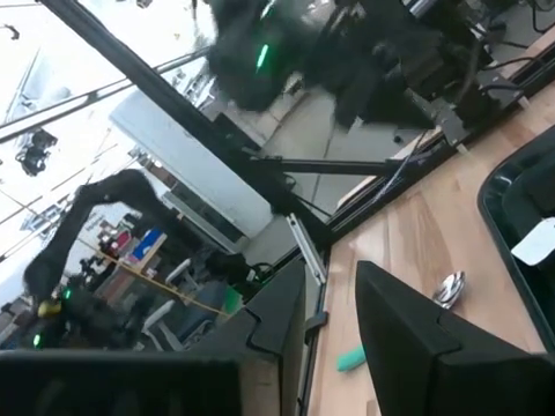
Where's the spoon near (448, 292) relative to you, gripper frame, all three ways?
Move 15.9cm right, 17.4cm down and 25.8cm forward.
